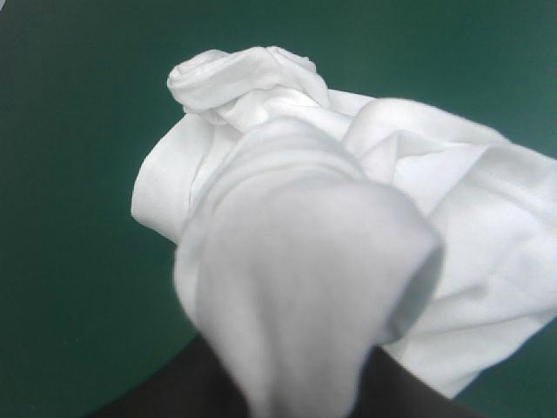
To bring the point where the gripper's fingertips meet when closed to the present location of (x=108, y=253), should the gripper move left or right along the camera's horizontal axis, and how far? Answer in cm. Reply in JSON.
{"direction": "left", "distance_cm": 13.0}

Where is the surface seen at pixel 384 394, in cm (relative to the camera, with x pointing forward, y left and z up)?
(6.6, -1.6, -3.1)

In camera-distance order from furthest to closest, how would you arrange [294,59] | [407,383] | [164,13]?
[164,13]
[294,59]
[407,383]

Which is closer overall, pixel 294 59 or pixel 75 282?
pixel 294 59

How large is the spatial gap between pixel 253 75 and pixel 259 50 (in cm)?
1.4

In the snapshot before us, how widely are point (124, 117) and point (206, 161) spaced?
14.4 centimetres

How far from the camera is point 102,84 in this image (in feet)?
1.272

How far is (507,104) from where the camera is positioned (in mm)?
220

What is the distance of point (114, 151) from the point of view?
35.6 centimetres

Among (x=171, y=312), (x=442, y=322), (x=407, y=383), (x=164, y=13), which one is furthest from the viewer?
(x=164, y=13)

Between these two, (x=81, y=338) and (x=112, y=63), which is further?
(x=112, y=63)

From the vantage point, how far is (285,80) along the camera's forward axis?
0.781 ft

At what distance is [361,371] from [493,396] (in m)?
0.155

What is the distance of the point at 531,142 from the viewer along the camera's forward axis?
21.0 centimetres

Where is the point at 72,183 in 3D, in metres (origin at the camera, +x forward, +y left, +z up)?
(0.371, 0.175, 0.005)

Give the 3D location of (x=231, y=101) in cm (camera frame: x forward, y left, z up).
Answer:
(24.4, 2.6, 5.0)

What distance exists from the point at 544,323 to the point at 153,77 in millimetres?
314

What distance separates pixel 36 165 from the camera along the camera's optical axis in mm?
404

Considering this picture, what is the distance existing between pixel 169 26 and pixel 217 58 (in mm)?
157

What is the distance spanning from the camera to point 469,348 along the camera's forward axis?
185 millimetres

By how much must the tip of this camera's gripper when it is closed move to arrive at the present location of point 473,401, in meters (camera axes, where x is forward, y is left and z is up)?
(0.071, -0.086, -0.063)

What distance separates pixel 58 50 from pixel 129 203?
0.694 feet

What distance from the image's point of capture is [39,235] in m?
0.375

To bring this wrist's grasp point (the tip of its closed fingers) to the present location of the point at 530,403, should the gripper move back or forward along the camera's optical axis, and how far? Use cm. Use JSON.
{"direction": "forward", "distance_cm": 6.1}

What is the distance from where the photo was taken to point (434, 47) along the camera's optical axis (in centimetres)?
24.7

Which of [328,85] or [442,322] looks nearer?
[442,322]

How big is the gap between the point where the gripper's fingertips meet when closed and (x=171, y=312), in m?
0.186
